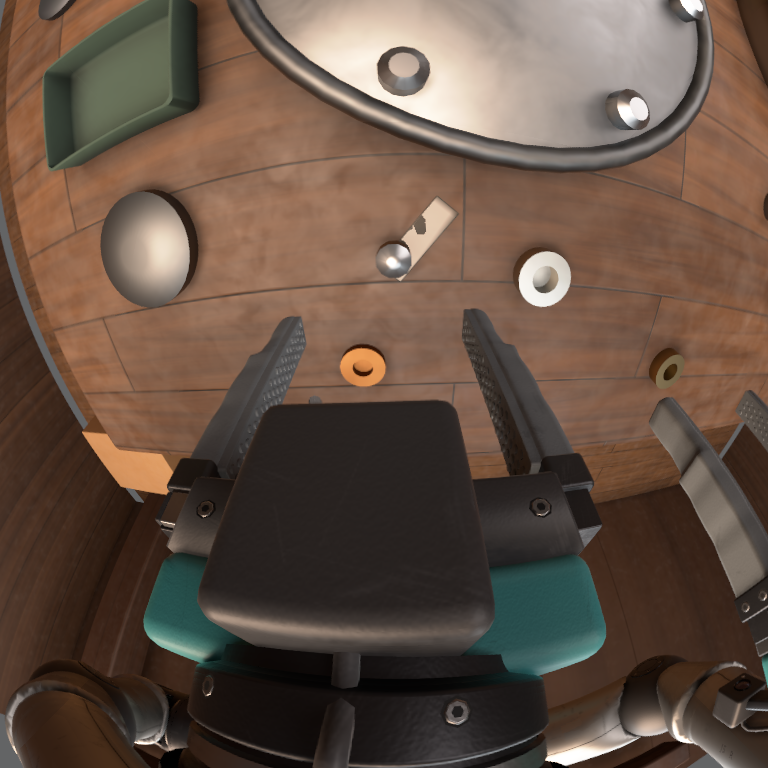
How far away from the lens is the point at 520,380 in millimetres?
107

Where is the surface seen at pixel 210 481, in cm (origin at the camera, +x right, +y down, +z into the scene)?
(-3.9, 2.2, 6.5)

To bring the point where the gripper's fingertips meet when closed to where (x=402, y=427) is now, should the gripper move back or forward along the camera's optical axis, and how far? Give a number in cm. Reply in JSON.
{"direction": "back", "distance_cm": 12.0}

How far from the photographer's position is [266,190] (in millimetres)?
252

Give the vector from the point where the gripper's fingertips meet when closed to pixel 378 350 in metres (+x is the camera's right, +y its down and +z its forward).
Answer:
(-0.005, -0.006, 0.181)

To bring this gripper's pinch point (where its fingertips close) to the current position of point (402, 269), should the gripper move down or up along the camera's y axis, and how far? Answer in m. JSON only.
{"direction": "up", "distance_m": 0.070}

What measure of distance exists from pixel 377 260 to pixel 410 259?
2.8 cm

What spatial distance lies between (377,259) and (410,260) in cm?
2.8

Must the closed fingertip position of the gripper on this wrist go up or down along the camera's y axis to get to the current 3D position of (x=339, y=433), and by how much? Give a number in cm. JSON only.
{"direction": "down", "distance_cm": 3.6}

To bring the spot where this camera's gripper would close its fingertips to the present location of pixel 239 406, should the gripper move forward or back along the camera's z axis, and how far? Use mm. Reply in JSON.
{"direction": "back", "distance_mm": 63}

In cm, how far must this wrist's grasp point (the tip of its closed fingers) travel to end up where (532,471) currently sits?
10.8

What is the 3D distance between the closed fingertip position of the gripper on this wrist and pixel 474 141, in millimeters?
160

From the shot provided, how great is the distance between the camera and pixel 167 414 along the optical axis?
413 millimetres

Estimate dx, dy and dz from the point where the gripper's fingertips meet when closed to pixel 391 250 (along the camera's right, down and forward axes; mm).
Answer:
(7, -84, 101)

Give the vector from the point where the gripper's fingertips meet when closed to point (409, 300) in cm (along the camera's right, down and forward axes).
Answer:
(2.5, -5.2, 15.1)

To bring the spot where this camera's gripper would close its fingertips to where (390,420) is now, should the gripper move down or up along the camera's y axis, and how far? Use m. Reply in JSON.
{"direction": "down", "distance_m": 0.034}

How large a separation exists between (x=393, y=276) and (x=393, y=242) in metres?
0.030

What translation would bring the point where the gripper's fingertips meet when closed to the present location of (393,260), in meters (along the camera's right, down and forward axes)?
(0.009, -0.075, 0.103)

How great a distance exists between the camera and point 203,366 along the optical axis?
1.194 ft

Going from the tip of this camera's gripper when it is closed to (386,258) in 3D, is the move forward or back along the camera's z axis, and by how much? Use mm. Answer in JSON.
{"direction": "forward", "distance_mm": 104}
